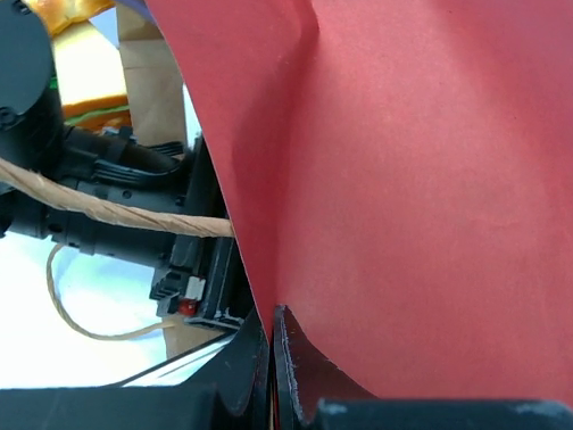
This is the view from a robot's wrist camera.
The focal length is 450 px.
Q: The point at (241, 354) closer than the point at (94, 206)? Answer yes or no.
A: yes
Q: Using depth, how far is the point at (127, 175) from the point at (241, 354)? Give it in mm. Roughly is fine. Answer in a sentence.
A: In the real scene, the point at (127, 175) and the point at (241, 354) are separated by 125 mm, point to point.
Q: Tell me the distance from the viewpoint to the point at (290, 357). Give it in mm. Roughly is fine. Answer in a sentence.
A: The range from the camera to the point at (290, 357) is 97 mm.
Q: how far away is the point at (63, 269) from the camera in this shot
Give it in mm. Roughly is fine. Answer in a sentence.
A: Along the camera's viewing axis, the point at (63, 269) is 323 mm out.
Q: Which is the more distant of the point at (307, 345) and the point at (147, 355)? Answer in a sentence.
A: Checking the point at (307, 345) against the point at (147, 355), the farther from the camera turns out to be the point at (147, 355).
